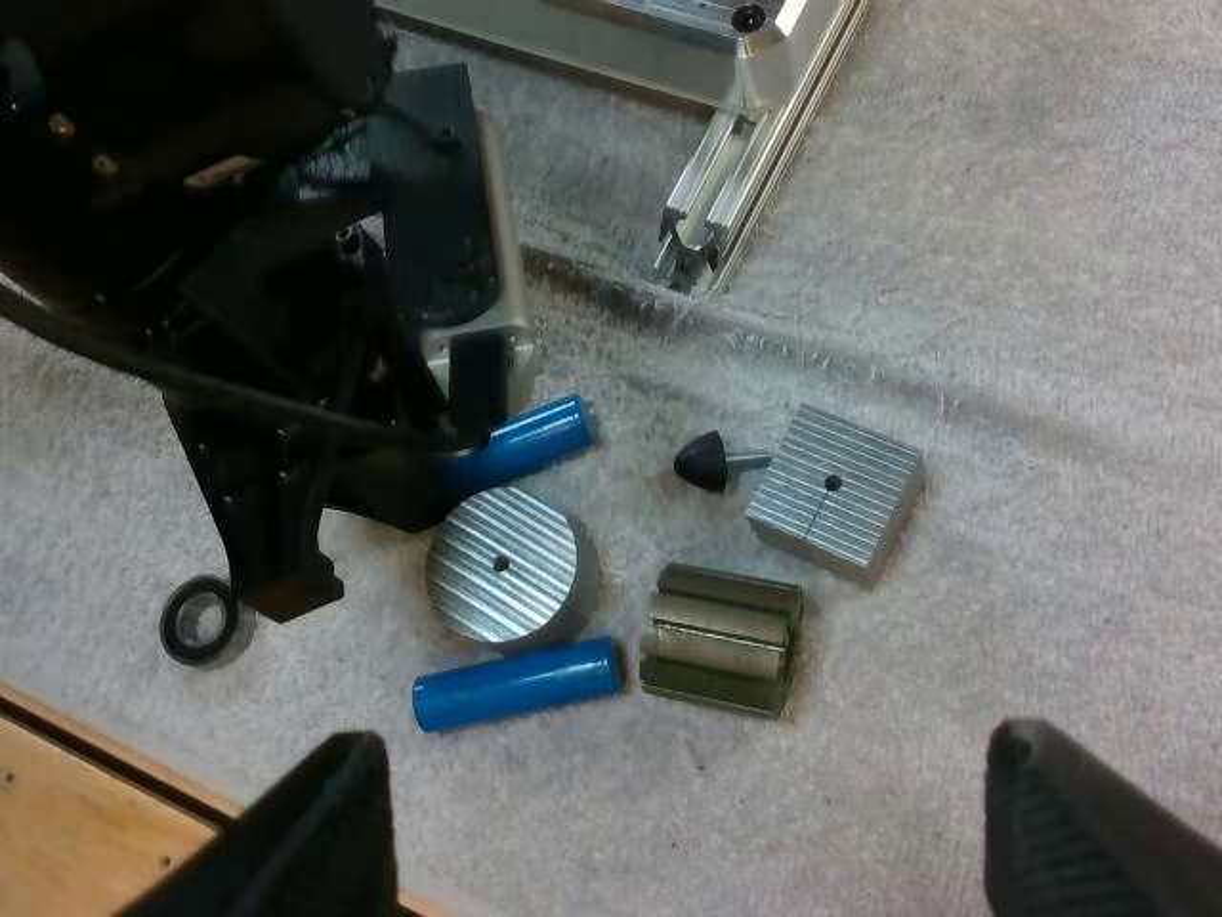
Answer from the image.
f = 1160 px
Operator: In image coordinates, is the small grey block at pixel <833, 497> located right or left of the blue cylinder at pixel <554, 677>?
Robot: right
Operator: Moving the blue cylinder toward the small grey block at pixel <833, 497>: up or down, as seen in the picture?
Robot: up
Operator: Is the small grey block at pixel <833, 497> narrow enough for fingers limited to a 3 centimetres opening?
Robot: No
